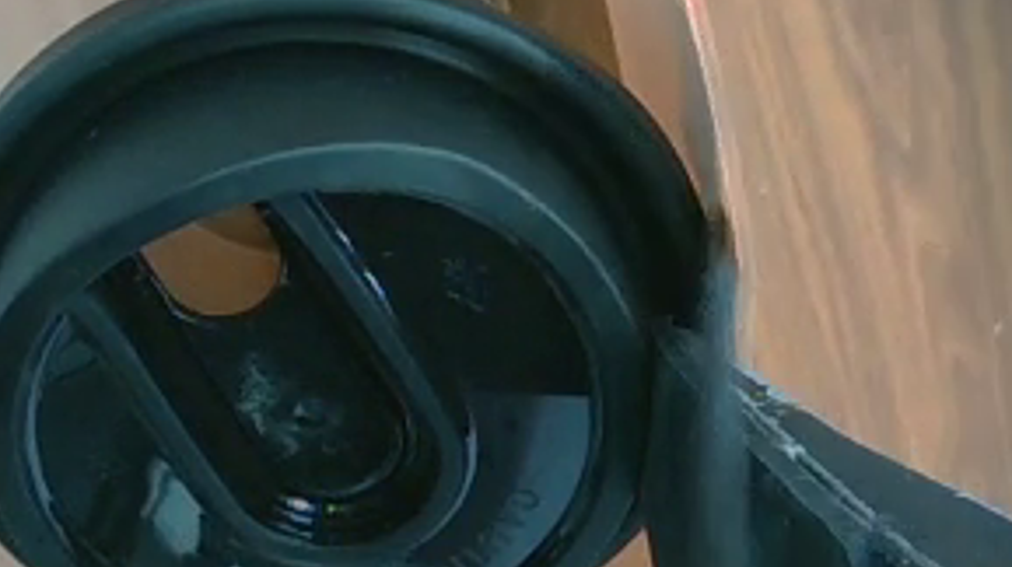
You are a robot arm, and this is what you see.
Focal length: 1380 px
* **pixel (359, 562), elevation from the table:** 0.260m
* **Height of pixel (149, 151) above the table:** 0.256m
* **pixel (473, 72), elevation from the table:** 0.261m
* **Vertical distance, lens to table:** 0.383m
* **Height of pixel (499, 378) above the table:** 0.267m
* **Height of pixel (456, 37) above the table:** 0.261m
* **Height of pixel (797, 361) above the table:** 0.000m
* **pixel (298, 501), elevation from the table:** 0.256m
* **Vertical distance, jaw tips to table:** 0.251m
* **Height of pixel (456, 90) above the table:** 0.263m
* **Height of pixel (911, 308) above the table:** 0.000m
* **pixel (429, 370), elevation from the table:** 0.266m
